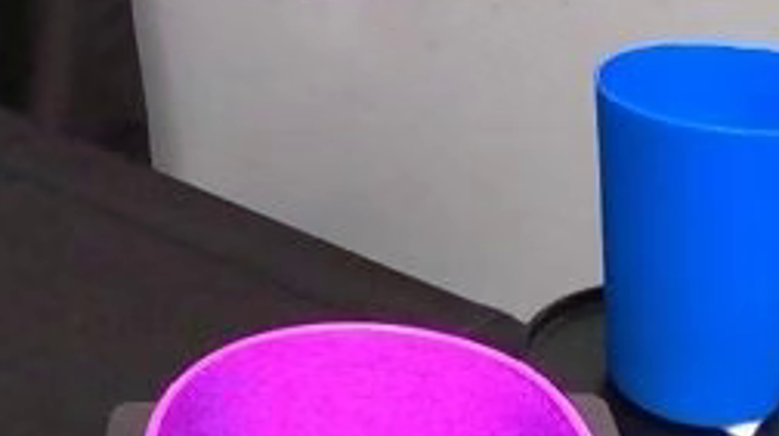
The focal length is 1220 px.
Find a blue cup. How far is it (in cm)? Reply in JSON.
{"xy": [727, 143], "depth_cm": 26.3}
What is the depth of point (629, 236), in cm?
29.0
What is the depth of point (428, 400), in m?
0.160
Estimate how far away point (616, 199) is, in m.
0.292
